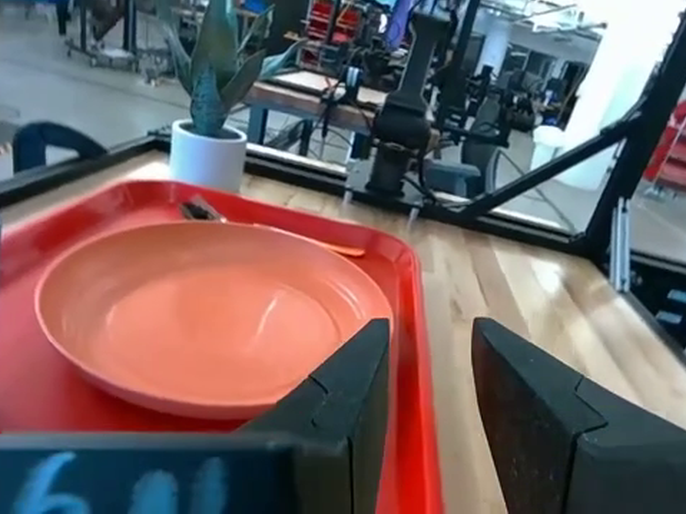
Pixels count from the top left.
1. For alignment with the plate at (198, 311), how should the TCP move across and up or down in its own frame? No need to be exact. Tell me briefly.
Go 172 mm to the left and 113 mm down.
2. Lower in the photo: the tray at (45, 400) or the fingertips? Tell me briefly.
In the photo, the tray at (45, 400) appears lower than the fingertips.
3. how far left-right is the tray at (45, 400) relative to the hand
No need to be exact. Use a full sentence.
For the fingers to line up with the tray, the hand should shift 213 mm to the left.
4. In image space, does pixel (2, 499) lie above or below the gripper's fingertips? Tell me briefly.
Pixel (2, 499) appears below the gripper's fingertips in the photo.
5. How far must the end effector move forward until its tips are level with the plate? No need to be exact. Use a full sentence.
In the pointing direction, the distance still to close between the jaws and the plate is 245 mm.
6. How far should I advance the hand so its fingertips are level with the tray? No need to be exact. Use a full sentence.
The remaining forward travel before the fingers are even with the tray is 125 mm.
